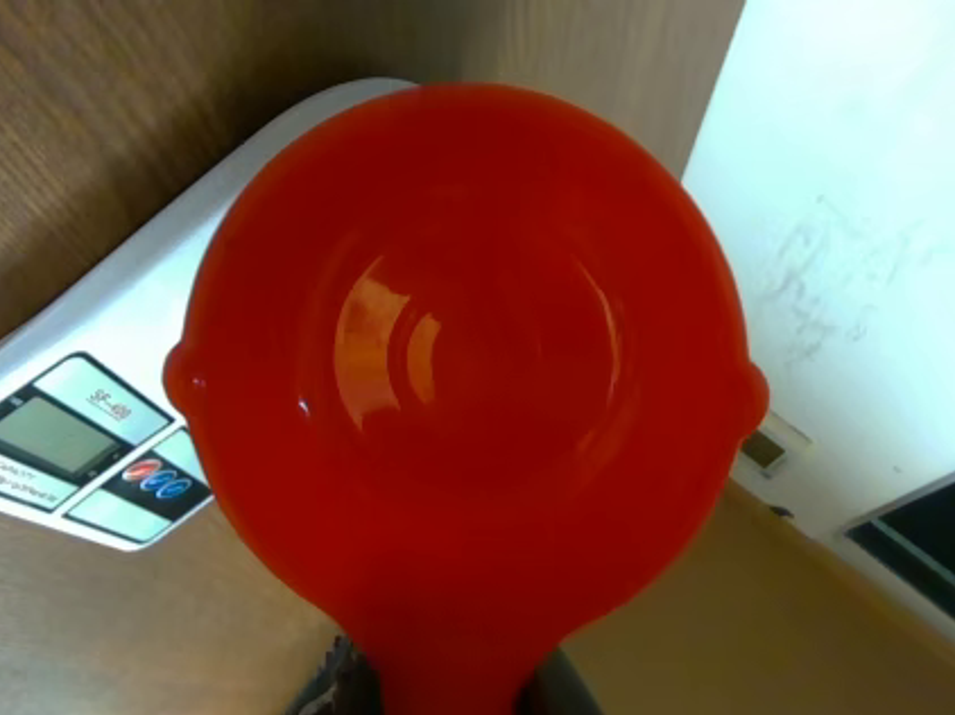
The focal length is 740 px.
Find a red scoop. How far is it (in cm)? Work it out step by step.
Location: (465, 383)
Edge pixels: (333, 118), (597, 616)
Size in pixels = √((597 − 333)² + (616 − 118)²) = 564 px
Physical size ≈ 6.7 cm
Depth = focal length × physical size ÷ size in pixels = 740 × 6.7 ÷ 564 = 8.8 cm
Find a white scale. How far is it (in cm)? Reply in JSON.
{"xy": [46, 437], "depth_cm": 23.5}
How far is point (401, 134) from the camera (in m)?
0.086
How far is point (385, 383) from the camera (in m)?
0.091
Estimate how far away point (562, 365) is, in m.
0.091
